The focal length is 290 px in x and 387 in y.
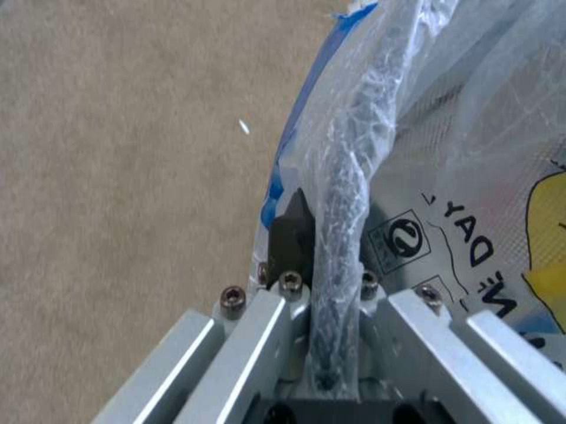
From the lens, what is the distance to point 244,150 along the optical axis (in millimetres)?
535

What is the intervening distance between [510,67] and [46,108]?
0.611 metres

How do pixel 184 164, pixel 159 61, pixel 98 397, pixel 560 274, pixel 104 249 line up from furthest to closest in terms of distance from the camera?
pixel 159 61, pixel 184 164, pixel 104 249, pixel 98 397, pixel 560 274

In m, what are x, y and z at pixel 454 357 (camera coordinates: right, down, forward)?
(0.043, 0.027, 0.071)

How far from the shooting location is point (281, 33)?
0.683 metres

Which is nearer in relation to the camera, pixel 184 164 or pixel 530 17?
pixel 530 17

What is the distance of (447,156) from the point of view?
219mm

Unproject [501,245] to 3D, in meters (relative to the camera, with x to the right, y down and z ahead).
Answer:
(0.162, 0.018, 0.209)

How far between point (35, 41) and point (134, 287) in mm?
406

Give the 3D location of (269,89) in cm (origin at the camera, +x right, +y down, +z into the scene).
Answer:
(-2.8, -20.1, 61.9)

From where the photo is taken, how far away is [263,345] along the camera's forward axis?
7.9cm

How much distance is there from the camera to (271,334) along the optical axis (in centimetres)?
8.4

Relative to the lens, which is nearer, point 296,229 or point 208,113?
point 296,229

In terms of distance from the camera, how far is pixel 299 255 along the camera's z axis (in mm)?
116

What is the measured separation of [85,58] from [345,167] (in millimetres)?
602

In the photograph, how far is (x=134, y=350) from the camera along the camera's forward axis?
383mm

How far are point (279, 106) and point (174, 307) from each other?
367 mm

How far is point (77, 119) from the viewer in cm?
47.0

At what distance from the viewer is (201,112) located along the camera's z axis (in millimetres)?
539

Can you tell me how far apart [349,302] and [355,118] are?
0.160 ft

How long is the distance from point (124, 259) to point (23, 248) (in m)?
0.130

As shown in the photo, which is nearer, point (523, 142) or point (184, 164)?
point (523, 142)

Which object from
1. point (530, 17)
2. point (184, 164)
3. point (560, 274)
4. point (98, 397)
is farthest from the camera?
point (184, 164)
